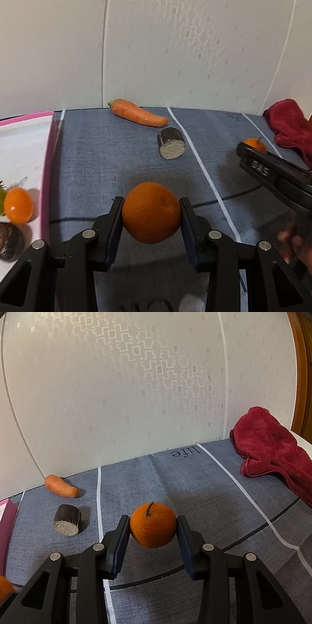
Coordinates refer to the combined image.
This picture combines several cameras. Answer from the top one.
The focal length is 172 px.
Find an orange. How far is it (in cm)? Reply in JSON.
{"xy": [151, 212], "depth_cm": 9.4}
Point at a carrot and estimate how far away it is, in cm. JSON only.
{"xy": [136, 113], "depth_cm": 26.6}
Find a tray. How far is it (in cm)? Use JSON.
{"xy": [48, 157], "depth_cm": 17.6}
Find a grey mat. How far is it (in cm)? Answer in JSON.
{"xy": [101, 157], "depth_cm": 21.4}
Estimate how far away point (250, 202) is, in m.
0.189
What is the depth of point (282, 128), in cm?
31.0
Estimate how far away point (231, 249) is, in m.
0.063
